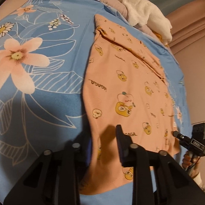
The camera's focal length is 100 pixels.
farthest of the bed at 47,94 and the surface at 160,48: surface at 160,48
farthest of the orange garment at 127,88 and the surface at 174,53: surface at 174,53
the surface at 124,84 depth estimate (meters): 0.178
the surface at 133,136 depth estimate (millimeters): 142
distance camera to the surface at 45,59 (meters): 0.106
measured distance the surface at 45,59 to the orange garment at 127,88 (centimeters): 14.8
